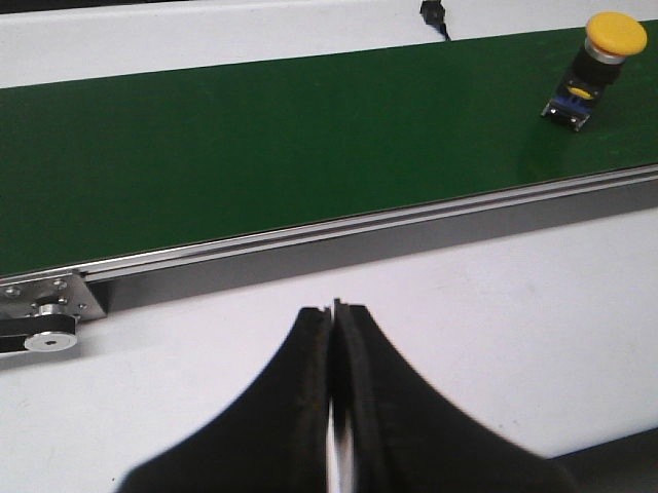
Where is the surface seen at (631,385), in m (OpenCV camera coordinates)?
(0.206, 0.111, 0.347)

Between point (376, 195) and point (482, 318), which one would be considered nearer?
point (376, 195)

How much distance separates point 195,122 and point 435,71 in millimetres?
189

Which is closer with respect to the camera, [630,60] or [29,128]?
[29,128]

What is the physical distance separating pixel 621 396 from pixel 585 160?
0.535 feet

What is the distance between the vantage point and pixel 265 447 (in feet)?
0.21

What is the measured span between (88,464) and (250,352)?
11.1 centimetres

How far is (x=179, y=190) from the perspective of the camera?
1.056ft

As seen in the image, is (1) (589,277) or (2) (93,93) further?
(1) (589,277)

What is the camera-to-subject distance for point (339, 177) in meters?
0.34

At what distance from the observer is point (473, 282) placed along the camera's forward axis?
1.254 feet

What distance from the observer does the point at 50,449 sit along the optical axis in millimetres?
299

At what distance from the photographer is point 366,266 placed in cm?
38.4

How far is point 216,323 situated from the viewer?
35.0cm

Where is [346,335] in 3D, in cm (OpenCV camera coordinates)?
(0.4, 2.3, 10.4)

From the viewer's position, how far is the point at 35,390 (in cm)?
31.5

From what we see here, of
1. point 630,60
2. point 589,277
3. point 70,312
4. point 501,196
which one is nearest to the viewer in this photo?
point 70,312

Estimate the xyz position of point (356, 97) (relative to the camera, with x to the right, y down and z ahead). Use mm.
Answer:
(20, -95, 377)

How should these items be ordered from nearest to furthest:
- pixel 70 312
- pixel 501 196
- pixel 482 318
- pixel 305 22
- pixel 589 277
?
pixel 70 312 → pixel 501 196 → pixel 482 318 → pixel 589 277 → pixel 305 22

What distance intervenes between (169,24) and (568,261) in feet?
1.41

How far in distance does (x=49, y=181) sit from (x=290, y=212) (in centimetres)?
15.1

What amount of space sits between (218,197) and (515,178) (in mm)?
201

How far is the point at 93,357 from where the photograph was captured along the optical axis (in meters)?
0.33
